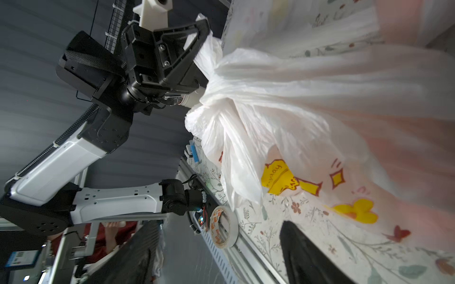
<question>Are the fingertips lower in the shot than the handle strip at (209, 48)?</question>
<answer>yes</answer>
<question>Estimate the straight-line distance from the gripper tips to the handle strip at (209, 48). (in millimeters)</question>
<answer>about 166 millimetres</answer>
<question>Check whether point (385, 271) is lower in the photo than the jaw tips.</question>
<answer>yes</answer>
